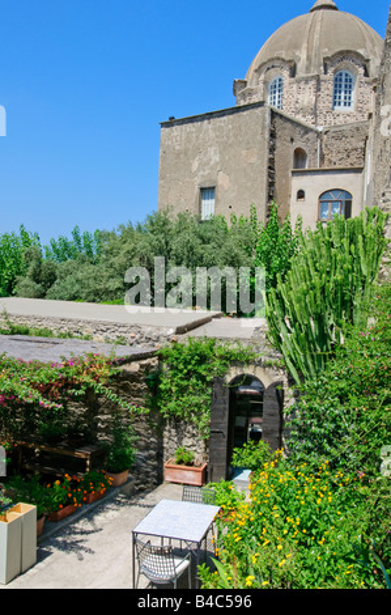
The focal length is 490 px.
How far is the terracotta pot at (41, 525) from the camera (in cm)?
799.0
